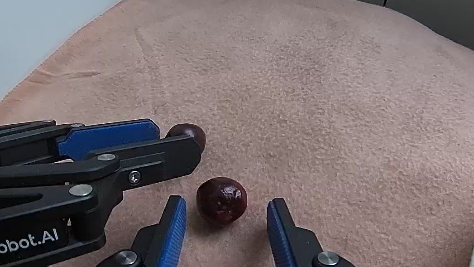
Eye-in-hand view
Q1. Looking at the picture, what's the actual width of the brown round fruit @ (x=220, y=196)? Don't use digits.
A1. Two centimetres

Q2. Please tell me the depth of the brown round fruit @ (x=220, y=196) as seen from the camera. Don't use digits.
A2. Twelve centimetres

